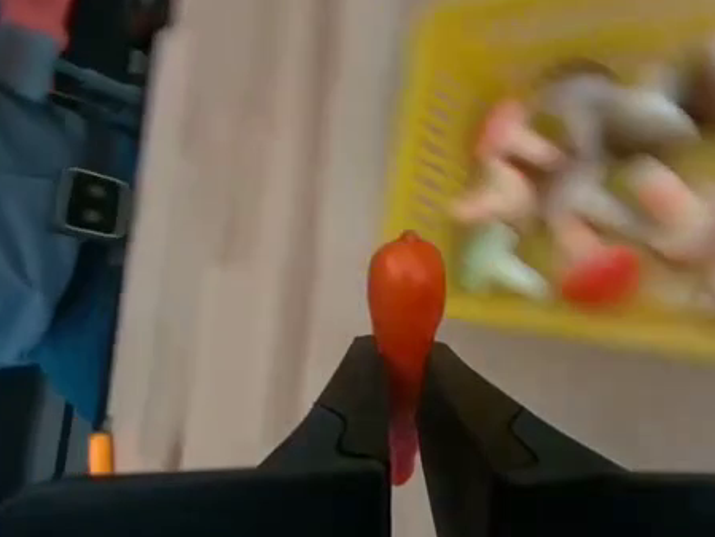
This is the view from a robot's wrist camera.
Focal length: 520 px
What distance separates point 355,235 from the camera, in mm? About 266 mm.
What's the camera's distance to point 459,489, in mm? Approximately 72 mm.
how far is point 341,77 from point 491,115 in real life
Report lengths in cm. Close to 10.9 cm.
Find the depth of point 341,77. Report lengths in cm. I'd say 28.9 cm.
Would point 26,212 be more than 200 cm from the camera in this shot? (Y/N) N
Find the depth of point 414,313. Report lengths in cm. Roughly 9.3 cm from the viewpoint.
